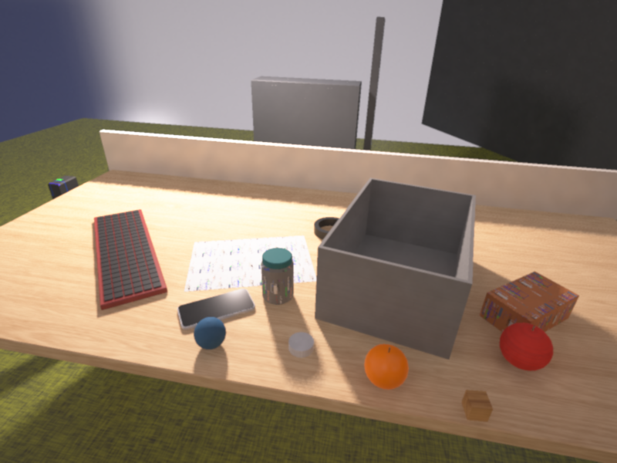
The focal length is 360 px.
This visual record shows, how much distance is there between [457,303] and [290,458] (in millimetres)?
1028

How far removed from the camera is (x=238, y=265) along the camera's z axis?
892mm

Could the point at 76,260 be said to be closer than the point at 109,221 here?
Yes

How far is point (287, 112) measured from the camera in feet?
7.56

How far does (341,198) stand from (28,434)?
1.44 metres

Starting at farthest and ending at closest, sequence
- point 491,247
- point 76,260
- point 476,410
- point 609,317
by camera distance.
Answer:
point 491,247 → point 76,260 → point 609,317 → point 476,410

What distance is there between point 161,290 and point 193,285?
6.8 cm

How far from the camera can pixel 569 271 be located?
35.67 inches

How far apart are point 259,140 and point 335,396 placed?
6.794ft

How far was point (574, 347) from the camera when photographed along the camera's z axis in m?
0.69

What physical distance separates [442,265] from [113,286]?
2.503 ft

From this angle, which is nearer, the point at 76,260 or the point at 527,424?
the point at 527,424

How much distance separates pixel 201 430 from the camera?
1.38 m

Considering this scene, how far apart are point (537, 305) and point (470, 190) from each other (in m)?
0.60

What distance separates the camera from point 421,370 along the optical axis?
0.63 metres

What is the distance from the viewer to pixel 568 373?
2.079ft

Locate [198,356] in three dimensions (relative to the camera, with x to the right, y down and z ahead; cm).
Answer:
(-19.5, 22.1, 64.8)

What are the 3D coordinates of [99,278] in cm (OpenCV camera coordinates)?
(-46.6, 10.4, 81.4)

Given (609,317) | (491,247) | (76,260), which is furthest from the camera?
(491,247)

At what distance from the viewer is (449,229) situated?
93.5cm

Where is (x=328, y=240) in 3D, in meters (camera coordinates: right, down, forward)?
(0.039, 0.017, 0.690)

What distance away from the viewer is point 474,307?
0.78m
